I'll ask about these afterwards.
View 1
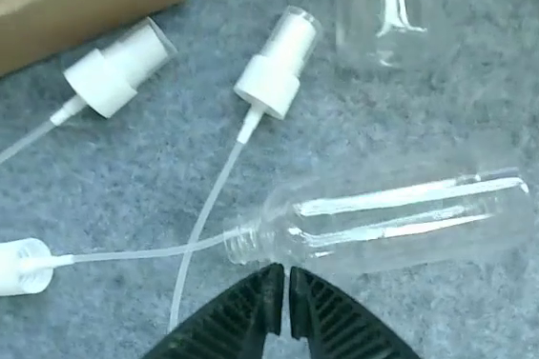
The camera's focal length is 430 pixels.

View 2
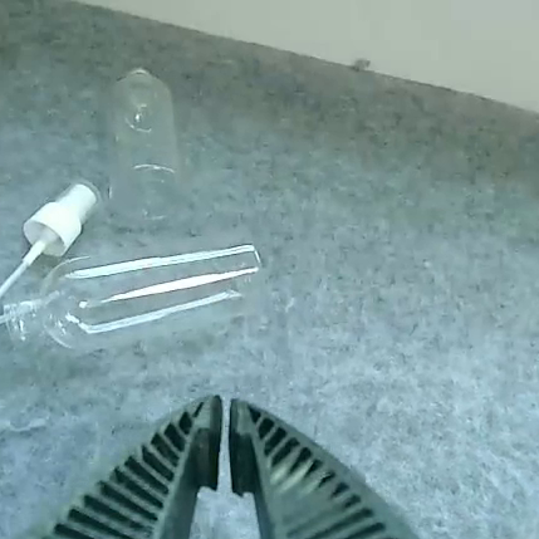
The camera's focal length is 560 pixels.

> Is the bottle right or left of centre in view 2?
left
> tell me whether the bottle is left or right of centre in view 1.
right
